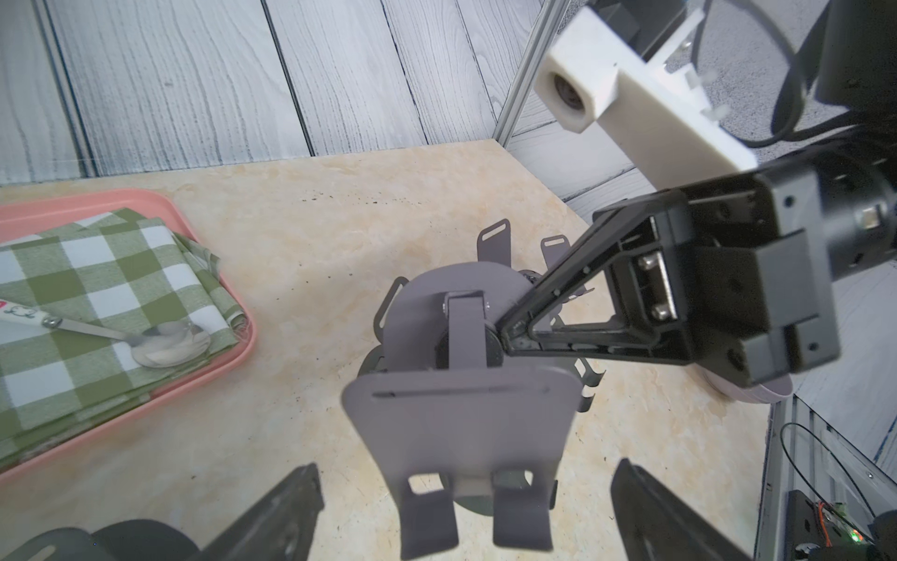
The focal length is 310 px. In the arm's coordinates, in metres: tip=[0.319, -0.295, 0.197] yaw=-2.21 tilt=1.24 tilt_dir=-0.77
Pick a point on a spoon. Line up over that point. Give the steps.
Spoon: at (169, 343)
Where the gripper would land: (447, 485)
Error right in the image ≈ -0.173 m
Error up in the image ≈ 0.108 m
Image right, in the arm's axes = (cos(yaw), sin(yaw)) = (cos(-2.21), sin(-2.21)) = (-0.597, -0.803)
Image up, in the arm's axes = (-sin(yaw), cos(yaw)) = (0.803, -0.597)
Move = error right × image right + error up × image up = -0.173 × (-0.597, -0.803) + 0.108 × (0.803, -0.597) = (0.190, 0.074) m
Target = tip + move = (0.319, -0.295) + (0.190, 0.074) = (0.509, -0.221) m
Distance to move = √(0.190² + 0.074²) = 0.204 m
Lined up before the move (within 0.02 m)? 0.204 ≥ 0.02, so no
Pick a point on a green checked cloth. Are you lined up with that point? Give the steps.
Green checked cloth: at (107, 271)
Where the gripper would land: (447, 485)
Error right in the image ≈ -0.241 m
Error up in the image ≈ 0.157 m
Image right, in the arm's axes = (cos(yaw), sin(yaw)) = (cos(-2.21), sin(-2.21)) = (-0.597, -0.803)
Image up, in the arm's axes = (-sin(yaw), cos(yaw)) = (0.803, -0.597)
Move = error right × image right + error up × image up = -0.241 × (-0.597, -0.803) + 0.157 × (0.803, -0.597) = (0.270, 0.100) m
Target = tip + move = (0.319, -0.295) + (0.270, 0.100) = (0.589, -0.195) m
Distance to move = √(0.270² + 0.100²) = 0.288 m
Lined up (within 0.02 m)? 0.288 ≥ 0.02, so no
